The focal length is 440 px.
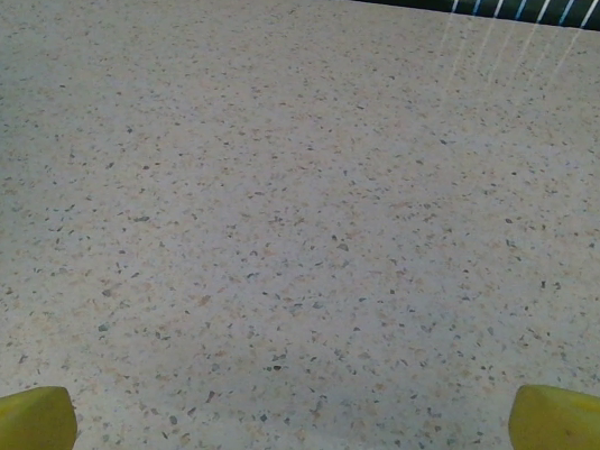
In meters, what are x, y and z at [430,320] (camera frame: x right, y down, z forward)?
(0.056, 0.041, 0.190)

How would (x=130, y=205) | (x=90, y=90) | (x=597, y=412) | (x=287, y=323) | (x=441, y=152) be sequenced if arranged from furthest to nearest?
(x=90, y=90) > (x=441, y=152) > (x=130, y=205) > (x=287, y=323) > (x=597, y=412)

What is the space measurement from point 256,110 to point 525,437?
0.24m

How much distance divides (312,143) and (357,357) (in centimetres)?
13.6

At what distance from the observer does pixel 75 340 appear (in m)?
0.17

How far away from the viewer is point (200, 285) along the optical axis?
195 millimetres

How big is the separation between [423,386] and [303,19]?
0.31m

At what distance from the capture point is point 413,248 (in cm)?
21.6

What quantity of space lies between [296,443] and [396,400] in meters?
0.04

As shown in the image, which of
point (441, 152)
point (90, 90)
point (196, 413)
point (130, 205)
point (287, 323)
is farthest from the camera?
point (90, 90)

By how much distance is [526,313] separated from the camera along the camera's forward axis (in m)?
0.20

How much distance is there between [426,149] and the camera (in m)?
0.27

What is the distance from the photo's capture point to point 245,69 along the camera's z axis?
31.5cm

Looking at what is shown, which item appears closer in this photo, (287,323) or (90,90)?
(287,323)

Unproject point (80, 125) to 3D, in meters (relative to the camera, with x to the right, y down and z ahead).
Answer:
(-0.134, -0.061, 0.264)

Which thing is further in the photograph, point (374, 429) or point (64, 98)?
point (64, 98)

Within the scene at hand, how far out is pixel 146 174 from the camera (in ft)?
0.78

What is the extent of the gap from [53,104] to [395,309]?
0.799 ft

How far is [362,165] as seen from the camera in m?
0.25

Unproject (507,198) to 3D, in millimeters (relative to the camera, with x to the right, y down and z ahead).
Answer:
(113, -15, 244)

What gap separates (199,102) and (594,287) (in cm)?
24.3

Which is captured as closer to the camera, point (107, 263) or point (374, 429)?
point (374, 429)

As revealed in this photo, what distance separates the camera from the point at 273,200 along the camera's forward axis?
9.12 inches
